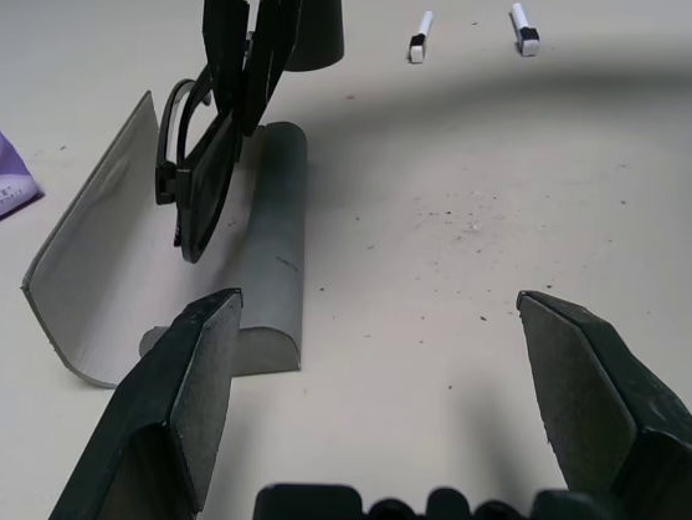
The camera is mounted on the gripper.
| distance from camera to the surface at (311, 101) | 34.6 centimeters |
| proximity winner the surface at (323, 210) vs the surface at (63, 218) | the surface at (63, 218) |
| the surface at (477, 138) camera distance | 27.8 centimeters |
| camera range to the surface at (615, 204) | 21.9 centimeters |
| the surface at (242, 158) camera range | 28.1 centimeters |
| d(the surface at (615, 204), the surface at (498, 250)) | 6.2 centimeters |
| distance from camera to the surface at (498, 250) | 20.7 centimeters |
| est. distance the surface at (323, 210) to the surface at (311, 101) | 13.5 centimeters |
